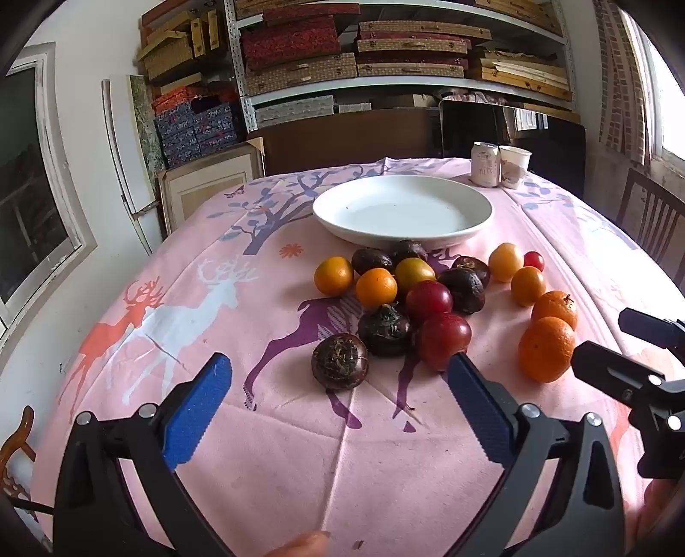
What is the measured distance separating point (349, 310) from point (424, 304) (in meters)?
0.074

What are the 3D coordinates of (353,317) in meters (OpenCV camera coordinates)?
(0.013, 0.031, 0.232)

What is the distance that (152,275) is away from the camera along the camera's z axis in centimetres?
32.8

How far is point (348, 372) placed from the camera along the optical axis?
16.5cm

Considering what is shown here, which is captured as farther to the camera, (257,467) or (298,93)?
(298,93)

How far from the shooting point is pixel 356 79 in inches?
37.73

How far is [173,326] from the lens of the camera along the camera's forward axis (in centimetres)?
24.3

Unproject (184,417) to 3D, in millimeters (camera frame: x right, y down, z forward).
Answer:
(-50, 44, 67)

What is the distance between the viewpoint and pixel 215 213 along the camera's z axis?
513 millimetres

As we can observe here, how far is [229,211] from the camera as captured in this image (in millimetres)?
512

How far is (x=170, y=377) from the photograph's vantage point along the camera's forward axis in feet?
0.627

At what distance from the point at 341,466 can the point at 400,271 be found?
0.164 m

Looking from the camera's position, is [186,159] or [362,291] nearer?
[362,291]

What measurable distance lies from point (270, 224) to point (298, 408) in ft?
1.054

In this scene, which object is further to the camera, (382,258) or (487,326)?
(382,258)

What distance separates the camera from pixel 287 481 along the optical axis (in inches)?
4.81

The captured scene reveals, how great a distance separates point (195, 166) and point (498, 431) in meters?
1.497

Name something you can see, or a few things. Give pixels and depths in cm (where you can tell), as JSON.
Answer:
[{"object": "white plate", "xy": [403, 189], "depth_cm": 43.8}, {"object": "pink deer-print tablecloth", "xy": [266, 437], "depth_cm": 14.8}, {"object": "wooden chair", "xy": [655, 223]}, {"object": "paper cup", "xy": [514, 167], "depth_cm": 41.1}, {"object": "drink can", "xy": [486, 165], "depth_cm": 43.3}]
